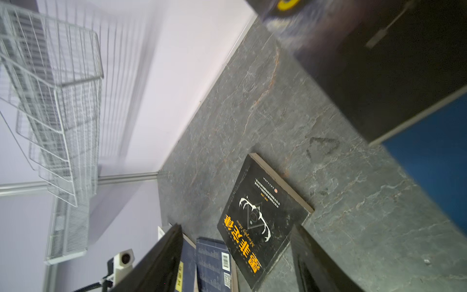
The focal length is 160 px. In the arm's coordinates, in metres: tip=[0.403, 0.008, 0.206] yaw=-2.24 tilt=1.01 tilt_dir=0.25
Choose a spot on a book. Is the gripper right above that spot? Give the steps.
Book: pixel (265, 208)
Where the gripper would land: (350, 188)
Error right in the image ≈ -0.134 m
Error up in the image ≈ -0.052 m
Image right, in the arm's axes = (cos(yaw), sin(yaw)) = (cos(-2.24), sin(-2.24)) = (-0.620, -0.784)
Image up, in the arm's axes = (-sin(yaw), cos(yaw)) = (0.784, -0.620)
Move = error right · image right + error up · image up = -0.134 · (-0.620, -0.784) + (-0.052) · (0.784, -0.620) = (0.042, 0.137) m
New position = tip + move = (0.403, 0.008) + (0.042, 0.137) = (0.445, 0.145) m
Distance to move = √(0.042² + 0.137²) = 0.143 m
Lined up (within 0.02 m)? 0.143 ≥ 0.02, so no
